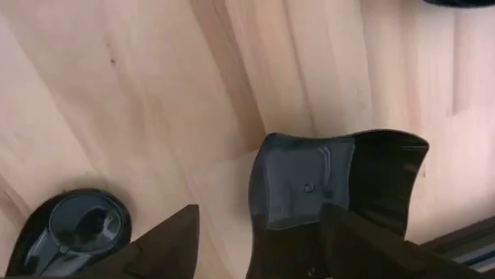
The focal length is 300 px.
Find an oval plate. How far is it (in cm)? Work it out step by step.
Pixel: (74, 231)
Endpoints: (8, 267), (121, 203)
Apparent span = √((121 − 8)² + (267 − 203)²) = 130 px
True span ≈ 6.9 cm
Distance = focal length × true span ÷ apparent span = 300 × 6.9 ÷ 130 = 15.9 cm
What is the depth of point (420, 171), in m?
0.188
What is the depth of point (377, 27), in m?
0.149
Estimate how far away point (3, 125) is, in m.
0.139
